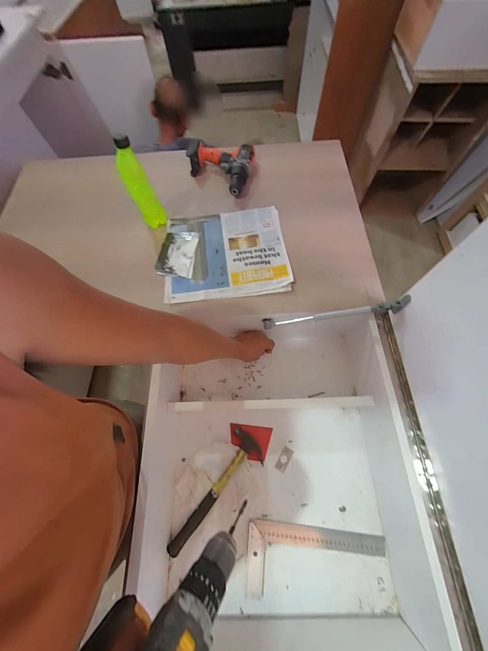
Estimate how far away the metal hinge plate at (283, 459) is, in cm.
60.2
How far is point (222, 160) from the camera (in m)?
0.676
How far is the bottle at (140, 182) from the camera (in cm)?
58.0
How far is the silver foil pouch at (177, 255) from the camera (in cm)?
63.7
